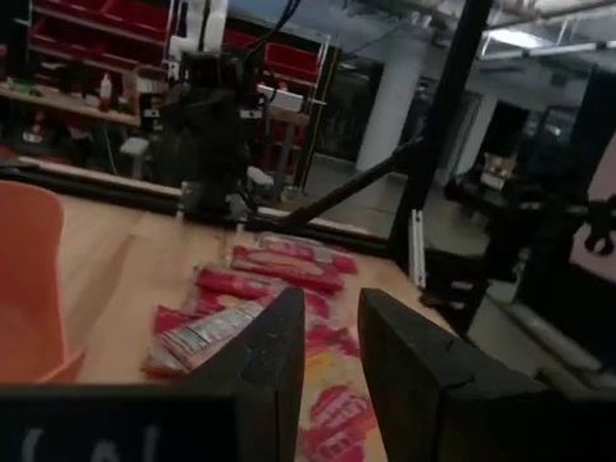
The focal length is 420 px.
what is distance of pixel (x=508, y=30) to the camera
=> 4347 mm
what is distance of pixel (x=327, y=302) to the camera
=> 563 mm
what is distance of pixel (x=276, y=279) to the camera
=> 571 mm
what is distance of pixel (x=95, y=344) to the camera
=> 352 mm
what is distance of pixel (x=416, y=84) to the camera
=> 4719 mm
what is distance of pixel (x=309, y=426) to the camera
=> 319 mm
